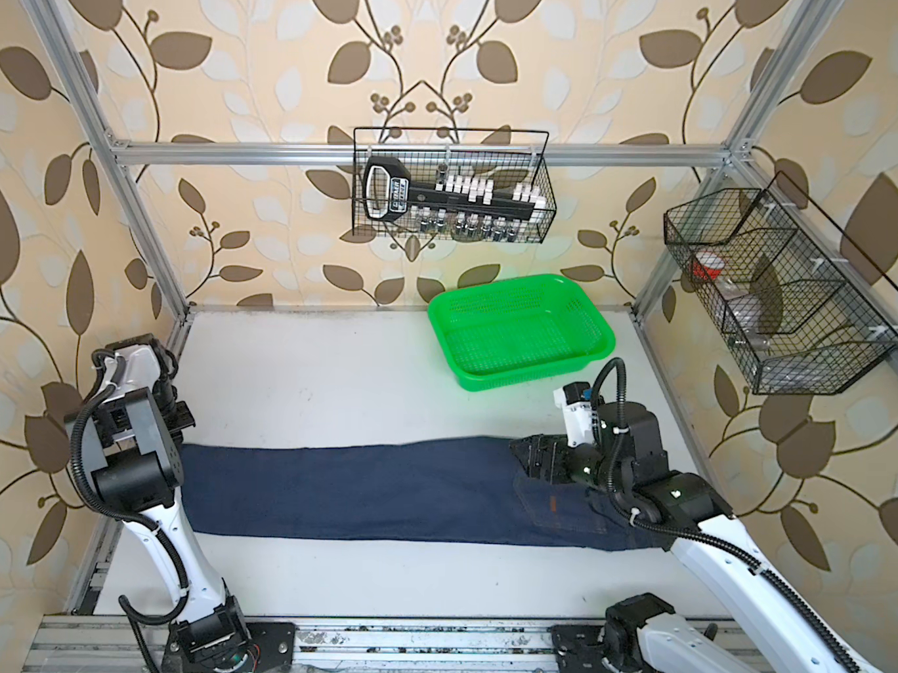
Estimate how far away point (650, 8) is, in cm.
76.8
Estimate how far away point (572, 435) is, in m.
0.693
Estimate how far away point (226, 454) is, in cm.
95.9
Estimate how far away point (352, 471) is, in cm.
94.5
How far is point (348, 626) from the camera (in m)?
0.785
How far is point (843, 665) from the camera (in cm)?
41.1
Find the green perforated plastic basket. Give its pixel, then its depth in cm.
(495, 333), 117.4 cm
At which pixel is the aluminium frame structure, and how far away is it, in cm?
(117, 156), 93.2 cm
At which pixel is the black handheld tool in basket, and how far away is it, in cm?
(388, 193), 86.7 cm
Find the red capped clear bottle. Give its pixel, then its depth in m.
(708, 265), 0.823 m
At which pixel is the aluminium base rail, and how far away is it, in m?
(89, 666), 0.741 m
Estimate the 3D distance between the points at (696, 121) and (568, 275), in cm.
39.8
